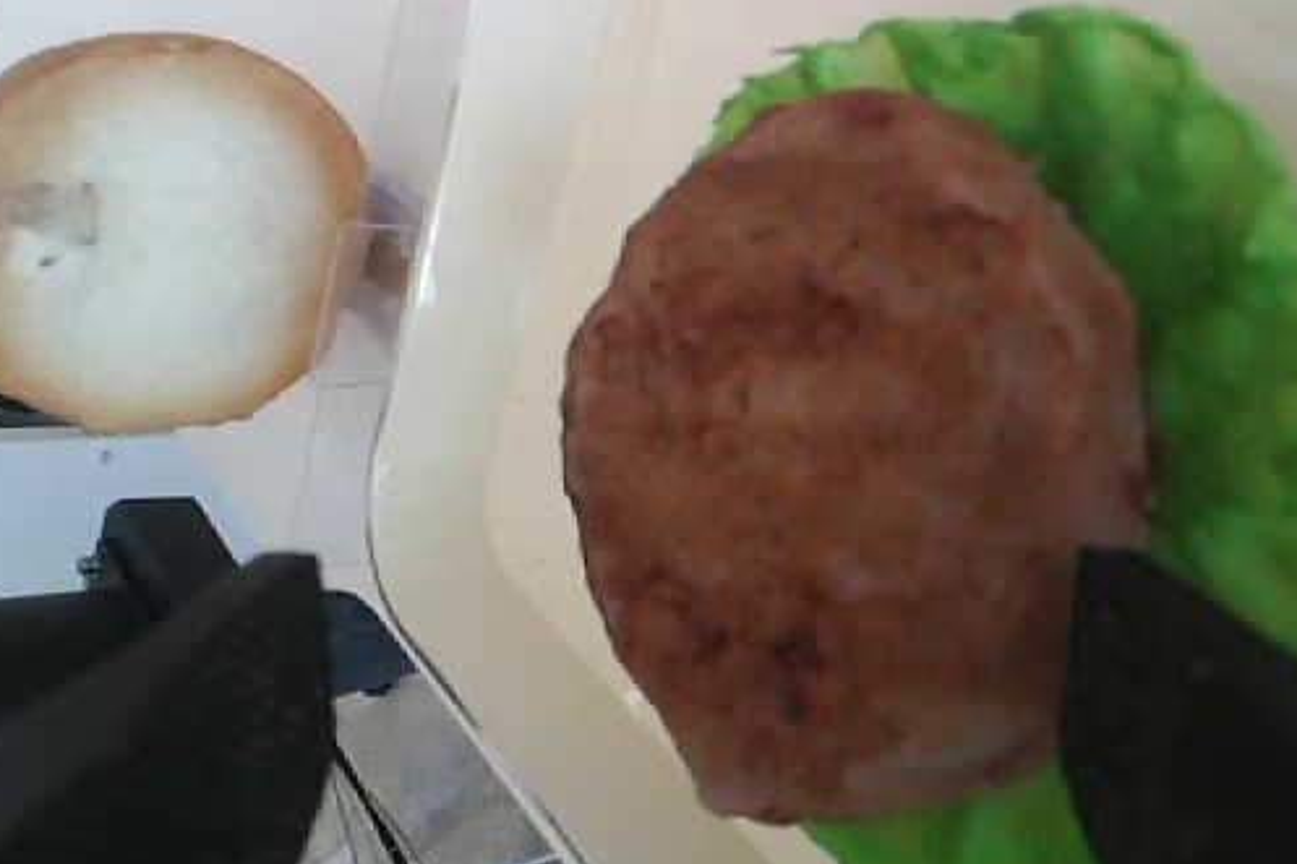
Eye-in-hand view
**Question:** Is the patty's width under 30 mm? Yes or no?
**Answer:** no

